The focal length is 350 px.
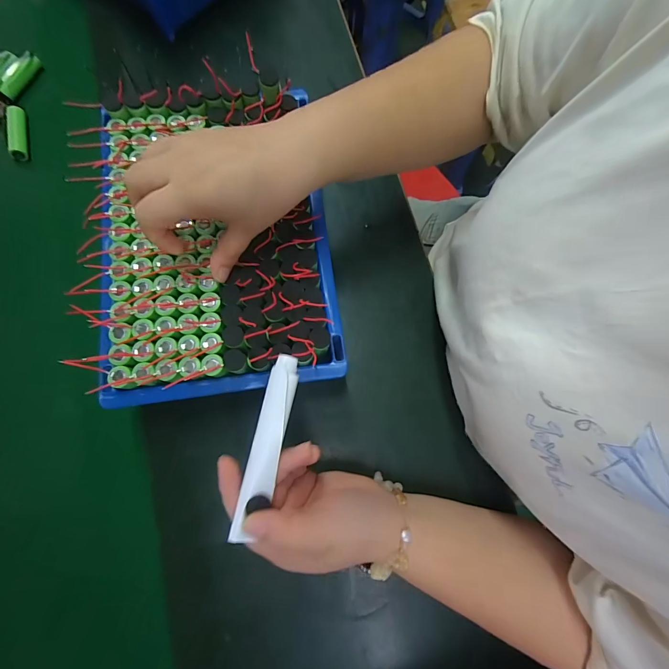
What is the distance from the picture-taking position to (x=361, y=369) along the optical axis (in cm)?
37.3

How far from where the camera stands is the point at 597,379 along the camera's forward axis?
7.40 inches

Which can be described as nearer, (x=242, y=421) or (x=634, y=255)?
(x=634, y=255)

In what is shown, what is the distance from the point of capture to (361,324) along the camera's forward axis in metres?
0.382

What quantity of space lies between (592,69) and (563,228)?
0.361 ft

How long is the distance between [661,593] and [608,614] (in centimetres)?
5.5

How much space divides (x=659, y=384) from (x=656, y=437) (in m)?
0.025

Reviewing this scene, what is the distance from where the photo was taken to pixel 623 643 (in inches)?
8.15

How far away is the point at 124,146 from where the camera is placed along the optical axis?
0.324m

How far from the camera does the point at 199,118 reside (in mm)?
334

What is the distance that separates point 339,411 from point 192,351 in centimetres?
15.7

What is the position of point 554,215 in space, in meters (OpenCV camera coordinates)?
(0.129, -0.070, 0.205)

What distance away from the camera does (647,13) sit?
185mm

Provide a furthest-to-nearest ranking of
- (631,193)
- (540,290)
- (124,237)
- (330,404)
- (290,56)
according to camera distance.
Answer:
(290,56) > (330,404) > (124,237) > (540,290) > (631,193)

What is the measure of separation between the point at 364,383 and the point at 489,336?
0.157 metres

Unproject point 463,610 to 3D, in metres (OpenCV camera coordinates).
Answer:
(0.100, 0.213, 0.269)

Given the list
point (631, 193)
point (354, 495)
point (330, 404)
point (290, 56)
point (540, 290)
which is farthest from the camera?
point (290, 56)

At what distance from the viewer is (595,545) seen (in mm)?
210

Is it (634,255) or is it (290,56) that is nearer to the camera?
(634,255)

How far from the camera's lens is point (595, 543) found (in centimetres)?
20.9

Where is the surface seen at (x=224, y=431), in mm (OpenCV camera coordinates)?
(-119, 105, 380)

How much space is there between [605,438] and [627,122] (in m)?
0.166

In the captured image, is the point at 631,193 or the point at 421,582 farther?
the point at 421,582
